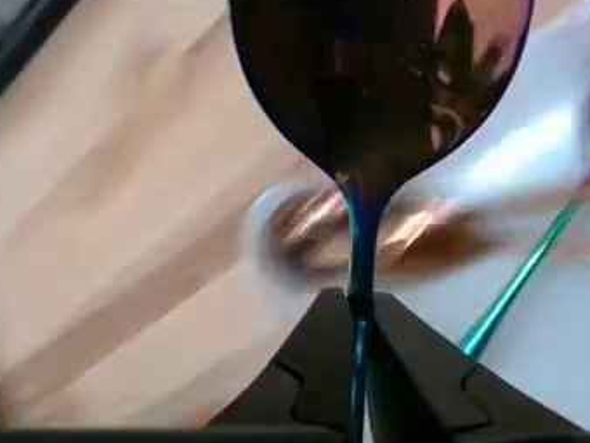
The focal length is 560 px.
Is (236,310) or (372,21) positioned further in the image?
(236,310)

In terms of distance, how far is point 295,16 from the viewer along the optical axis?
85 millimetres

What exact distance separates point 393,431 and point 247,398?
0.024 metres

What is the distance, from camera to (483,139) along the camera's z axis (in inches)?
10.11

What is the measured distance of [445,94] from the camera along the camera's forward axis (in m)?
0.089

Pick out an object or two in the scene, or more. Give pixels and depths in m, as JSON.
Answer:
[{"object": "iridescent purple-bronze spoon", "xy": [380, 25], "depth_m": 0.085}]

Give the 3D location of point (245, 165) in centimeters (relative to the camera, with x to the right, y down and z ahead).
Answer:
(-2.9, -3.3, 33.5)

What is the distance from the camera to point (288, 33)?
8.6 centimetres

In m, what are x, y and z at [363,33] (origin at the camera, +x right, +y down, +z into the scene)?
(0.010, -0.029, 0.086)

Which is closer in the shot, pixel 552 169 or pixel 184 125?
pixel 552 169

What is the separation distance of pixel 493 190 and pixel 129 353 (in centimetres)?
26.7

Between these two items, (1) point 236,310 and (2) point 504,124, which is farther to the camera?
(1) point 236,310

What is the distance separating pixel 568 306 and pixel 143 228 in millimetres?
262

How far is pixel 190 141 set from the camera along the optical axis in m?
0.356

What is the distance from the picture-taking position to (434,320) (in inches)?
10.60

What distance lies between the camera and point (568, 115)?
239mm

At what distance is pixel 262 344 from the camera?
331 millimetres
